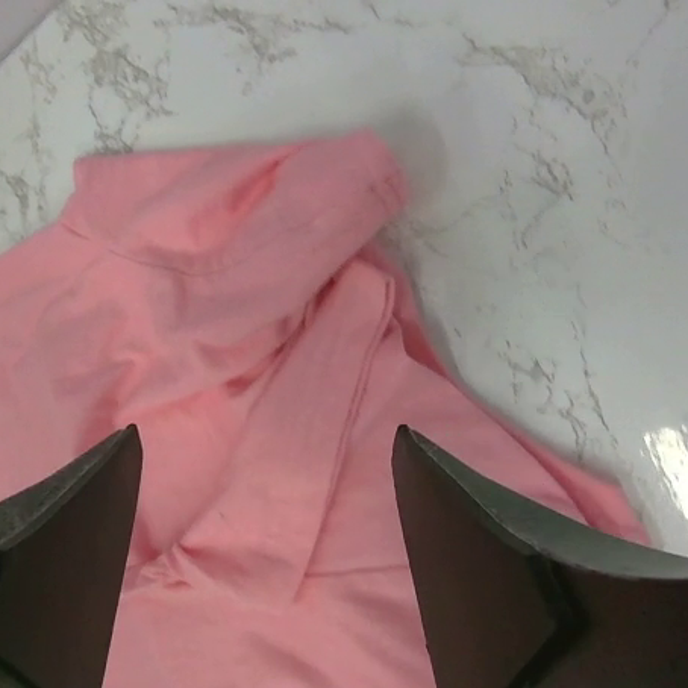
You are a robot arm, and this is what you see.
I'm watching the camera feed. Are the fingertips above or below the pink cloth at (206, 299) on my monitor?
below
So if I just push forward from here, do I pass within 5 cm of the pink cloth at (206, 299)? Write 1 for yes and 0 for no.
0
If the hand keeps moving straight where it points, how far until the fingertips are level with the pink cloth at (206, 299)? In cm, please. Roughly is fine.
14 cm
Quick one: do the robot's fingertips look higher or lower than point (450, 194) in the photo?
lower
